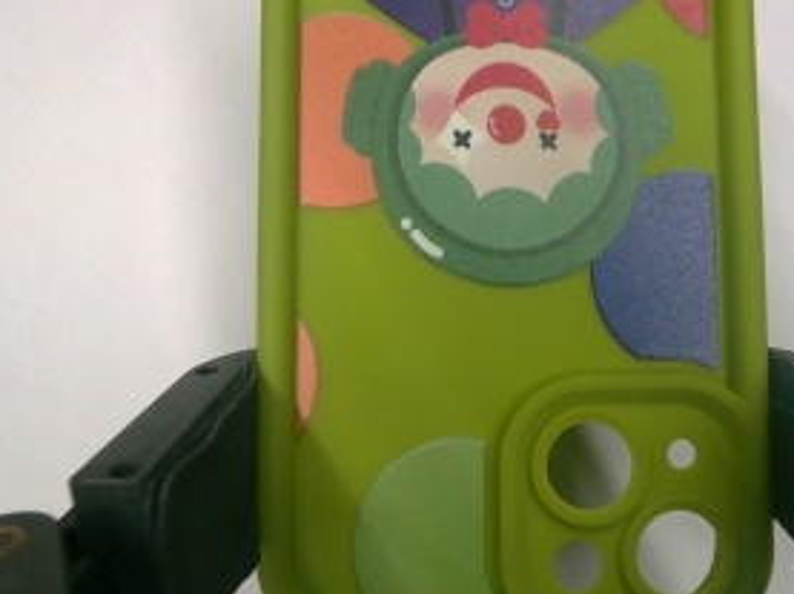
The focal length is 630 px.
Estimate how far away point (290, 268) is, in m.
0.082
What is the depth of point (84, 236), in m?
0.145
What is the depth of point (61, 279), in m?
0.142
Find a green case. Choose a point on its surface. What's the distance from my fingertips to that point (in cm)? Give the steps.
Where the fingertips would meet: at (506, 380), depth ≈ 11.2 cm
Green case: at (514, 322), depth ≈ 8.2 cm
Ahead = object depth - fingertip depth = 8.2 - 11.2 = -3.0 cm
Right of the fingertips ≈ -0.1 cm
Down from the fingertips ≈ -0.9 cm
Total distance = sqrt(ahead^2 + right^2 + down^2) = sqrt((-3.0)^2 + (-0.1)^2 + (-0.9)^2) = 3.1 cm
